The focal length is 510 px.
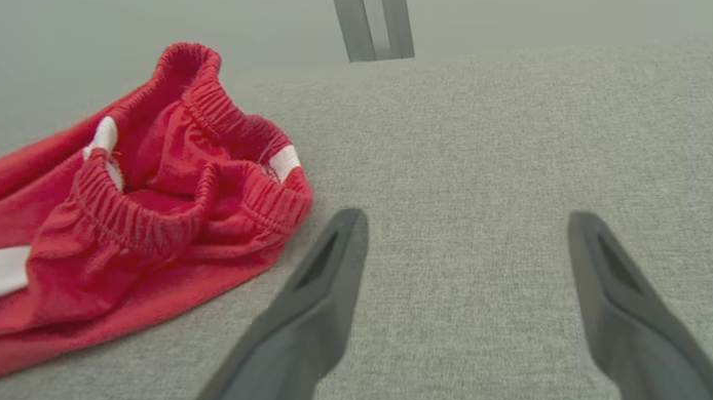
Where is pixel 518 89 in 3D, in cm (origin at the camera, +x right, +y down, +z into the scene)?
(10.3, -7.1, 31.1)

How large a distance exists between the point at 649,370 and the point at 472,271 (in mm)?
133

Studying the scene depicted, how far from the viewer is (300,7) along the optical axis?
2.236ft

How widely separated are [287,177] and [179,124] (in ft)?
0.174

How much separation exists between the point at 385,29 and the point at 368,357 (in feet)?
1.908

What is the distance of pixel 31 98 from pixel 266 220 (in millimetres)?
356

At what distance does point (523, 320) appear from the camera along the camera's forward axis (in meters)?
0.177

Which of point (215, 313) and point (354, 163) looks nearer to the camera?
point (215, 313)

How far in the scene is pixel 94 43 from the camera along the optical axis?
778mm

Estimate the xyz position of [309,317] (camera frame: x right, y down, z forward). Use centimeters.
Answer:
(-0.7, 1.8, 8.1)

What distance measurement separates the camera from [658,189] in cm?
21.2

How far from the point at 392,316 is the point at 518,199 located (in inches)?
3.20

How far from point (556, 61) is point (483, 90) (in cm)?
7.3

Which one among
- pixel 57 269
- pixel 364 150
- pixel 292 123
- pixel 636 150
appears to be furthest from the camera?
pixel 292 123

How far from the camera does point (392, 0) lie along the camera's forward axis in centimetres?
64.8

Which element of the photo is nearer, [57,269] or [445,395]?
[445,395]

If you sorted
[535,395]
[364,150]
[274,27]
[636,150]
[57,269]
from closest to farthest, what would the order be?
[535,395]
[57,269]
[636,150]
[364,150]
[274,27]

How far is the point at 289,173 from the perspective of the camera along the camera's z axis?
260 millimetres

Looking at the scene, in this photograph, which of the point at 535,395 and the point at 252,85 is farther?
the point at 252,85

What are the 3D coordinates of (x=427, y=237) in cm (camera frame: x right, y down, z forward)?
(3.1, 1.6, 21.8)

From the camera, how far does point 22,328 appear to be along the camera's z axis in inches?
7.93

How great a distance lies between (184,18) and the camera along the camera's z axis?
72.5cm

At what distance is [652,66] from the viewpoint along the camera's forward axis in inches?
12.17
